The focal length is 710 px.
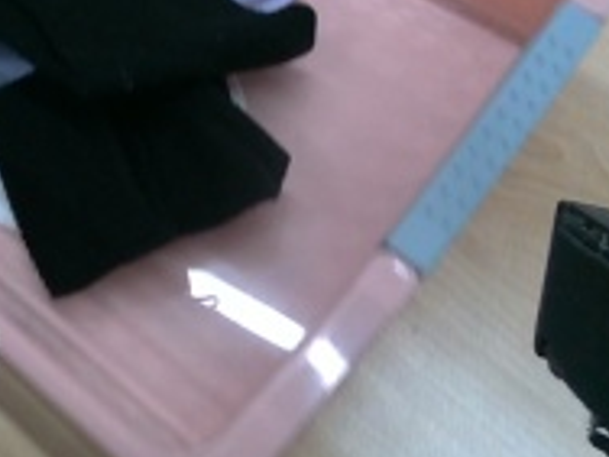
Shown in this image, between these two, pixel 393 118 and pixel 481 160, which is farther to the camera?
pixel 393 118

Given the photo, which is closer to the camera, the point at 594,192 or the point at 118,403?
the point at 118,403

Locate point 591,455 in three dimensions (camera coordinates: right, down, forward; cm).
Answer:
(8.1, 6.5, 21.8)

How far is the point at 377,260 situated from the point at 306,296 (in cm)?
8.4

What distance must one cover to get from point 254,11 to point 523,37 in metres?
0.10

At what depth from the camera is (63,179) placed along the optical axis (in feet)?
0.69

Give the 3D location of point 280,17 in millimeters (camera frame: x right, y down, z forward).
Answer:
(-9, -74, 245)

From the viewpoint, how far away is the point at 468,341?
22.9cm

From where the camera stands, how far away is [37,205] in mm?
212

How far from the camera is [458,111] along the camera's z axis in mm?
257

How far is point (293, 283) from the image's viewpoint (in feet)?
0.76

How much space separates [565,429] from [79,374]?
14.7cm

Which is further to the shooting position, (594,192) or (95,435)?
(594,192)

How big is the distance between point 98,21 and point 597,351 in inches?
7.84

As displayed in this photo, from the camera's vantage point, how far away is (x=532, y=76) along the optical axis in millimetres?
168

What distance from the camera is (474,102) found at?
25.9 centimetres

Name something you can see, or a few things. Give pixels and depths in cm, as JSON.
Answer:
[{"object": "black socks", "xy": [114, 53], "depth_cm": 22.4}]

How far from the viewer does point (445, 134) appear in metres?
0.25
